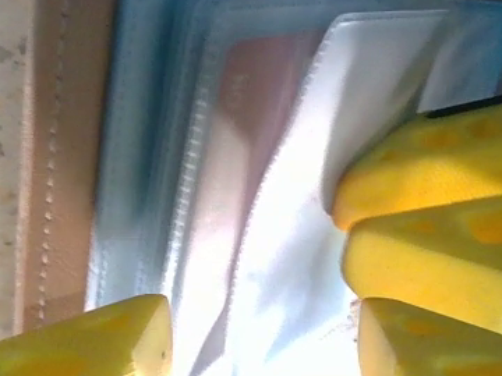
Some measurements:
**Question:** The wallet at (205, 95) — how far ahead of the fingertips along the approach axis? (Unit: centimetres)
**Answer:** Roughly 1.4 centimetres ahead of the tips.

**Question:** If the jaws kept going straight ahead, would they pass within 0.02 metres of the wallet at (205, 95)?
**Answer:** no

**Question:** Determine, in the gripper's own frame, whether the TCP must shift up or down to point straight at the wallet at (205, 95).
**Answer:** It's up.

